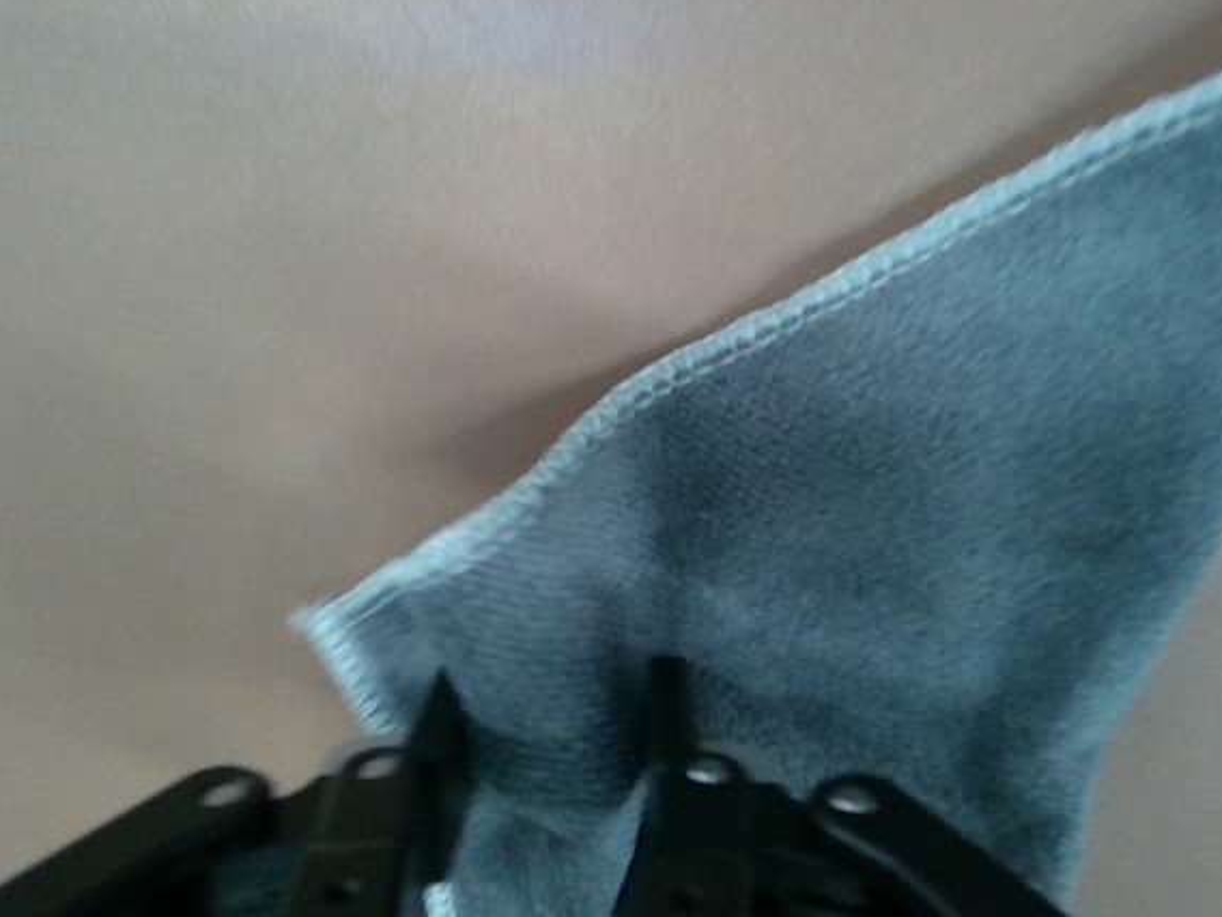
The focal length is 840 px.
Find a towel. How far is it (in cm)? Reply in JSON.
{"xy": [921, 506], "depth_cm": 13.8}
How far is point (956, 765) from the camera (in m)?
0.149
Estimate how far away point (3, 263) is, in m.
0.146
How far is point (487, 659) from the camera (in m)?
0.135
